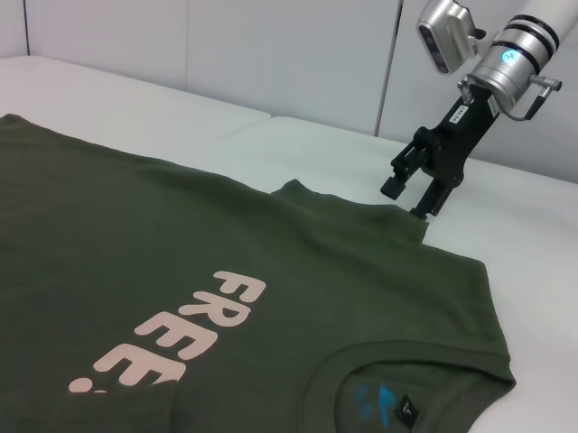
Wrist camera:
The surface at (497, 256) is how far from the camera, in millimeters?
around 542 millimeters
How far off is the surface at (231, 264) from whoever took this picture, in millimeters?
around 471 millimeters
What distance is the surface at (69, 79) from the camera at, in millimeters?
around 975 millimeters
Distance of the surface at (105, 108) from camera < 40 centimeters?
no
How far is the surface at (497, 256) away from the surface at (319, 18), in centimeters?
around 48.8 centimeters
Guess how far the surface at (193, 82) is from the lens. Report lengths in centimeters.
around 98.6 centimeters
